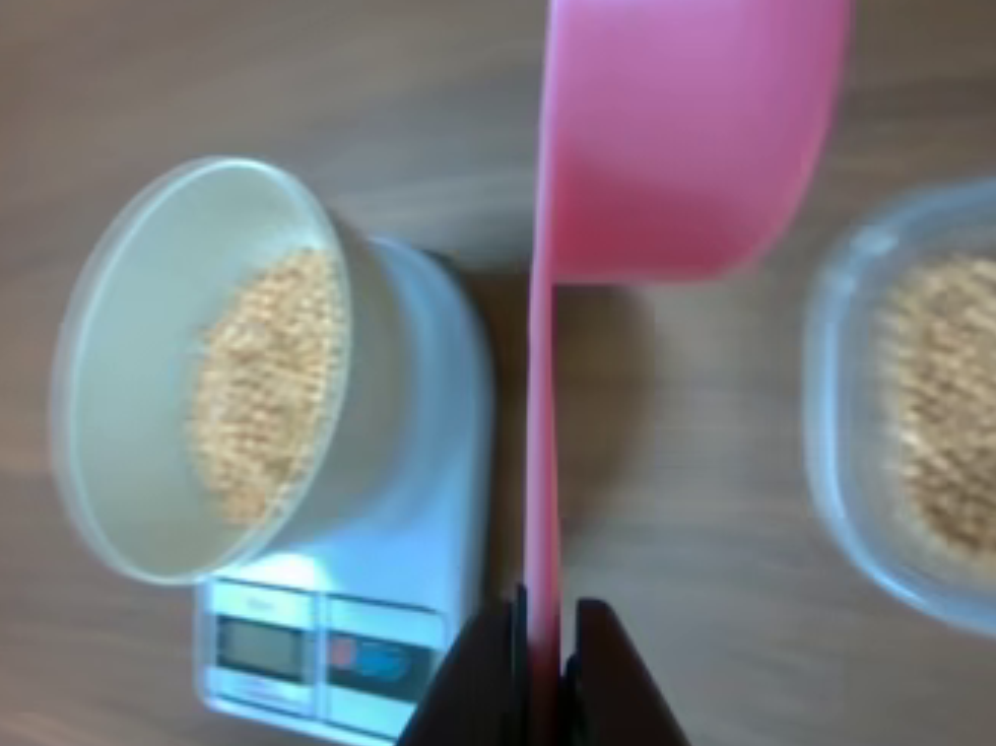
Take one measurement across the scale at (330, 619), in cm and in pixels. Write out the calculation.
True size ≈ 20.2 cm
Edges: (274, 722), (477, 319)
Apparent size = √((477 − 274)² + (722 − 319)²) = 451 px
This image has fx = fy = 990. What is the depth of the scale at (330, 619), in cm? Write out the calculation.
Depth = focal length × true size / apparent size = 990 × 20.2 / 451 = 44.3 cm
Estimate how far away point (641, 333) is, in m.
0.395
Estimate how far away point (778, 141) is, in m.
0.113
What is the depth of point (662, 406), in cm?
38.2
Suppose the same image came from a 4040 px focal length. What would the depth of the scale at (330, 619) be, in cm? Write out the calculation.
Depth = focal length × true size / apparent size = 4040 × 20.2 / 451 = 180.9 cm
